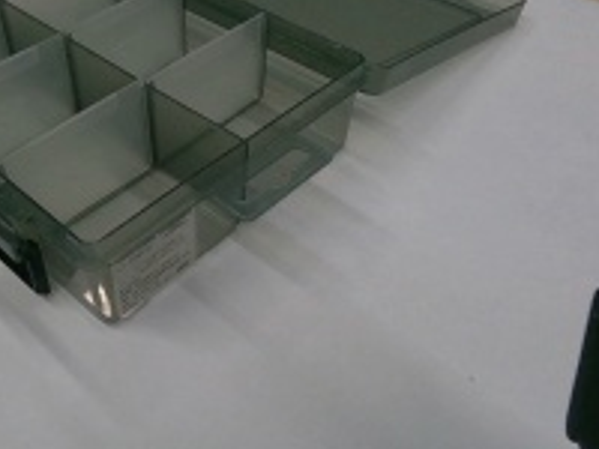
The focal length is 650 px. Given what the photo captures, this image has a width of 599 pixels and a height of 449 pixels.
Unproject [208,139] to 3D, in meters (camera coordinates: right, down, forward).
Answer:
(-0.031, -0.028, 0.217)

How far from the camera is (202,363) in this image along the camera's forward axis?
199mm

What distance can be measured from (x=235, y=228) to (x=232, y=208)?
3.8cm

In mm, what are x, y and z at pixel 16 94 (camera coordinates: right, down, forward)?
(-108, -50, 236)

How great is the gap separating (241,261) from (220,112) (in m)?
0.07

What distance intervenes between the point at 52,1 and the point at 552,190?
8.92 inches

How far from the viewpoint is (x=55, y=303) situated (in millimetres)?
208

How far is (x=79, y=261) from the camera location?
0.589 feet

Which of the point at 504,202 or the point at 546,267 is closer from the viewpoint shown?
the point at 546,267

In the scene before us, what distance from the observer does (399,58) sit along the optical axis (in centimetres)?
29.3

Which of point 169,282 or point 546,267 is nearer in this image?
point 169,282

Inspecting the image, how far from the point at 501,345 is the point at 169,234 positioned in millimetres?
110

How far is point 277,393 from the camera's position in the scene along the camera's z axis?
0.639 feet

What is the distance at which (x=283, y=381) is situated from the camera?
0.20 m

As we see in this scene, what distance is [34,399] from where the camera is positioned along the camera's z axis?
183mm

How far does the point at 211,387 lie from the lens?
19.4cm

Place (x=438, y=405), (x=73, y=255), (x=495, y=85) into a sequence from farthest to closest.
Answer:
(x=495, y=85), (x=438, y=405), (x=73, y=255)

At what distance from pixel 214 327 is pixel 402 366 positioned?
0.06 meters

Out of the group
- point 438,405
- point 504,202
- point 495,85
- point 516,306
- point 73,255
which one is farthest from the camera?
point 495,85

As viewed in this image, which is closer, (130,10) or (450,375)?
(450,375)

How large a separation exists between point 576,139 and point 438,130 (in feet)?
0.18

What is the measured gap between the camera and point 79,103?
0.844ft

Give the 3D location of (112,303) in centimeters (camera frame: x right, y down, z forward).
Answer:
(-5.8, 2.5, 19.6)
